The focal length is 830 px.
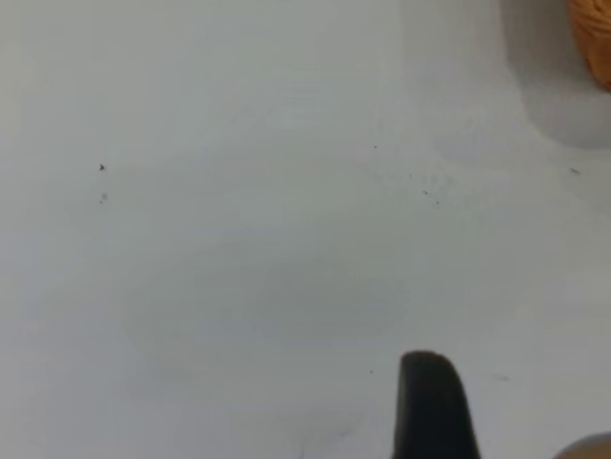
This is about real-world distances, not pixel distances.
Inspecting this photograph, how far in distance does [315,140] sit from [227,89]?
0.069 metres

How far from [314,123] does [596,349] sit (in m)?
0.207

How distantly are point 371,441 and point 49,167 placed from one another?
0.445 metres

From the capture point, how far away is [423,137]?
0.504 metres

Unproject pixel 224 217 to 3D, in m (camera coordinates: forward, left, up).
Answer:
(0.487, 0.048, 0.007)

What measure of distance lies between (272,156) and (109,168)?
0.099m

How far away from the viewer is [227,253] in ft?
1.565

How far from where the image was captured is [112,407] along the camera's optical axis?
0.441 meters

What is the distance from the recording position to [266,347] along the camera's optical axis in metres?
0.451

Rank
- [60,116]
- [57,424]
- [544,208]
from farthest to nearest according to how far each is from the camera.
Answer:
1. [60,116]
2. [544,208]
3. [57,424]

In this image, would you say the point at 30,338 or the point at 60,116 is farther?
the point at 60,116

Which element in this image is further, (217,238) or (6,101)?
(6,101)

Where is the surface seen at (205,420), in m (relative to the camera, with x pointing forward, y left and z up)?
(0.435, 0.052, -0.099)

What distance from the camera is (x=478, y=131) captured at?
1.654 feet

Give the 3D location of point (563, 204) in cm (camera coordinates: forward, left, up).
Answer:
(48.0, -14.7, 1.4)

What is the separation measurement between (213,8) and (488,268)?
0.252 m

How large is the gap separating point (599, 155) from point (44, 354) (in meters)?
0.334

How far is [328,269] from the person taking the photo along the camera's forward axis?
47.0 cm

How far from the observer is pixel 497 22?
1.769 feet

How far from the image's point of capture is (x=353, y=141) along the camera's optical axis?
1.660 feet

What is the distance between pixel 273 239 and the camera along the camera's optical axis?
1.573 feet

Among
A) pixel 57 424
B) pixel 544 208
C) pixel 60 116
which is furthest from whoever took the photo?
pixel 60 116
